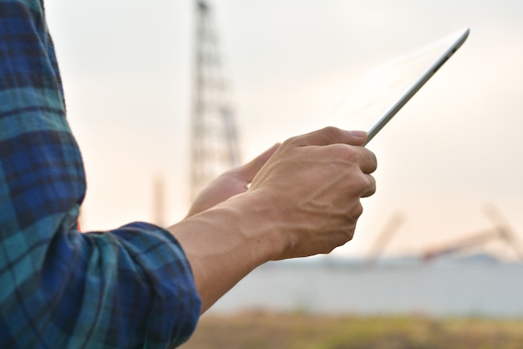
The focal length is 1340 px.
Query: Camera-to-tablet range (m)? No need to be exact.
Result: 1.41
Query: Estimate how far from the lens pixel (28, 197) is. Measure in m. No need to be exact.
Result: 1.01
Query: Let me know the depth of pixel (210, 260). Measure in m. No need to be exact.
Result: 1.11
Query: Is pixel (110, 264) in excess of 0.5 m from the lens? (yes/no)
Result: Yes.
Query: What's the distance to pixel (17, 271) from the camera position (m)? No need to be exact.
Result: 1.00
Query: Between the tablet near (393, 85) and pixel (110, 264), what's the distance (m)? No need to be exact.
Result: 0.48
